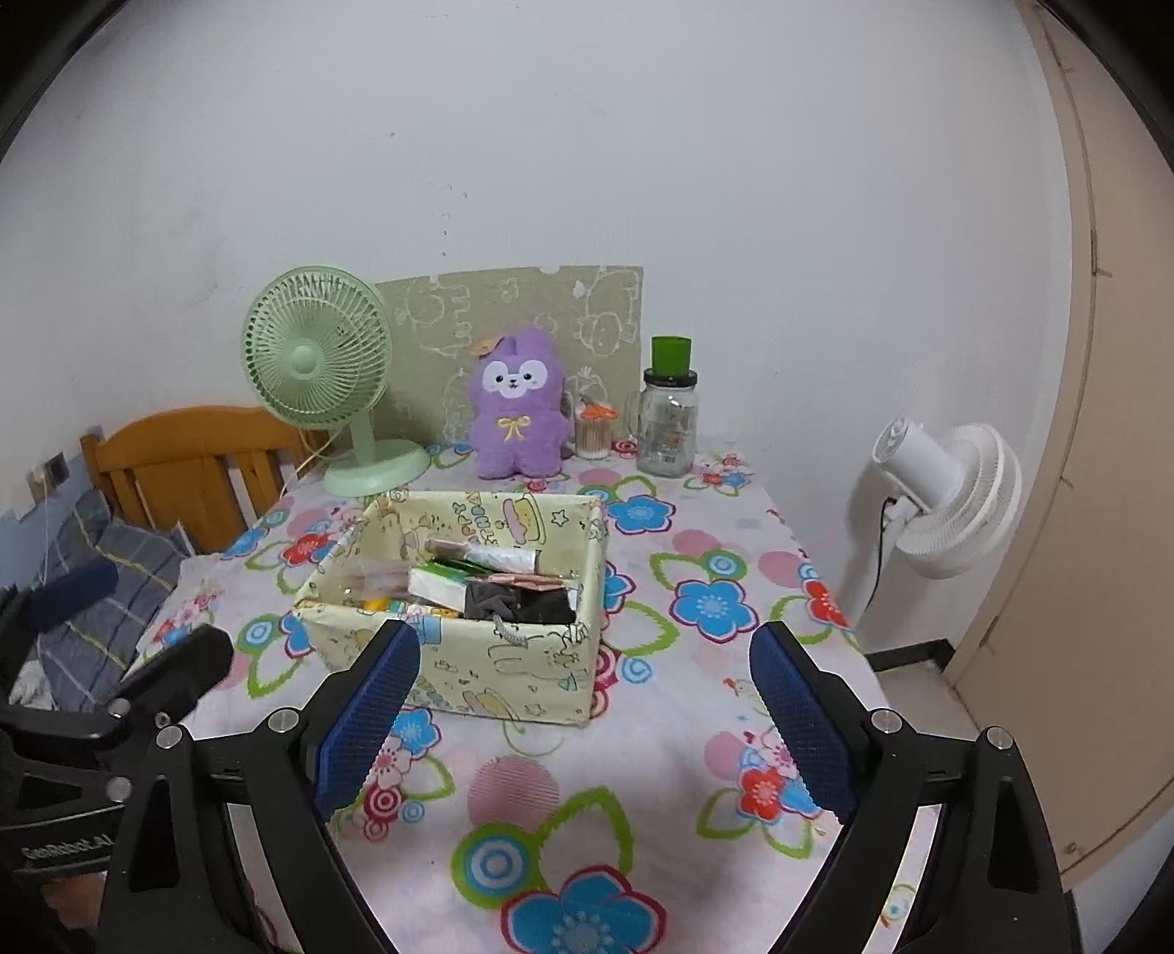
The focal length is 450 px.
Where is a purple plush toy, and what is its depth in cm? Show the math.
Pixel: (519, 432)
Opposite edges: (473, 404), (560, 401)
Size in pixels = sqrt((560 - 473)**2 + (404 - 401)**2) = 87 px
Physical size ~ 12.3 cm
Distance from the camera = focal length * physical size / size in pixels = 450 * 12.3 / 87 = 63.6 cm
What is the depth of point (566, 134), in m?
0.503
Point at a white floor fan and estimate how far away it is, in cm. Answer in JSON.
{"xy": [960, 485], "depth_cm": 54.2}
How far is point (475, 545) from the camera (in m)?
0.366
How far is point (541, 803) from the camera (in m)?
0.231
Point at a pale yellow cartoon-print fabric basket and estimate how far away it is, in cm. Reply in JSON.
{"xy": [527, 674], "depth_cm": 25.1}
